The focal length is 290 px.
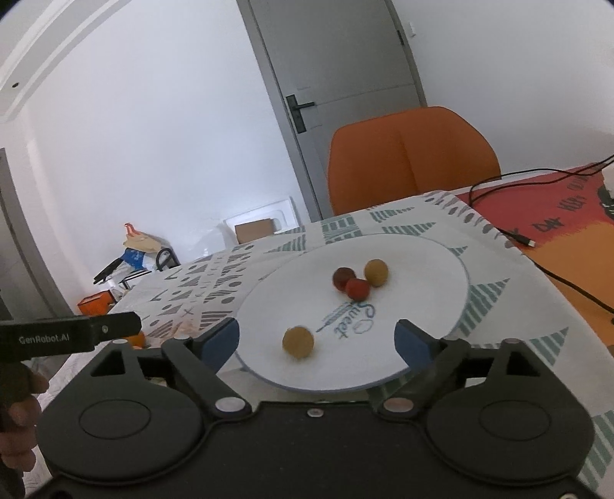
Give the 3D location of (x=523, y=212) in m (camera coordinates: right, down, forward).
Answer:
(0.303, -0.062, 0.336)

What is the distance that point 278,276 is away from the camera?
30.8cm

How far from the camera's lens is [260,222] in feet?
5.64

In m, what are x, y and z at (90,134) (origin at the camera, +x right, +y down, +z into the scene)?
(-1.639, -0.871, 1.466)

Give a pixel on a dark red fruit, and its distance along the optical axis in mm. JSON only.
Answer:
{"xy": [342, 277], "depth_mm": 288}

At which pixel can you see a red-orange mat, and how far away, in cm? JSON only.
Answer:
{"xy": [557, 230], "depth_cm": 26.8}

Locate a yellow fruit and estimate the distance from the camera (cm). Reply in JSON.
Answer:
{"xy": [376, 271], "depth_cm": 27.7}

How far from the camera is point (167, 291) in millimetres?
462

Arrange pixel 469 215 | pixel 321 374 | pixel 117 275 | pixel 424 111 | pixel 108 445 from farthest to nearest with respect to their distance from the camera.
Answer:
pixel 117 275 > pixel 424 111 > pixel 469 215 > pixel 321 374 > pixel 108 445

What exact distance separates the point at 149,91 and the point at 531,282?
2034mm

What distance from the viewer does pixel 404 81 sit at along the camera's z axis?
4.593ft

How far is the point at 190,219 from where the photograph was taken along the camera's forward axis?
1.76m

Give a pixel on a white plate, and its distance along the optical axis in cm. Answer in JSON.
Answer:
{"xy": [422, 265], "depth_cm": 25.6}

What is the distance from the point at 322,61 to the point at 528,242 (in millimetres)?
1553

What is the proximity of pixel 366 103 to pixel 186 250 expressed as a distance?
150.2 centimetres

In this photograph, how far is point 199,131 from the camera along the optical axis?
60.03 inches

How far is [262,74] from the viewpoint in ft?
4.56

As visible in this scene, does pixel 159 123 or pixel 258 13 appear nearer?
pixel 258 13

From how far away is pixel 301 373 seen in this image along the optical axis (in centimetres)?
19.9

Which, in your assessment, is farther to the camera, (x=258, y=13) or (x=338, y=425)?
(x=258, y=13)

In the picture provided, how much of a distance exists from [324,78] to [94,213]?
1914 millimetres
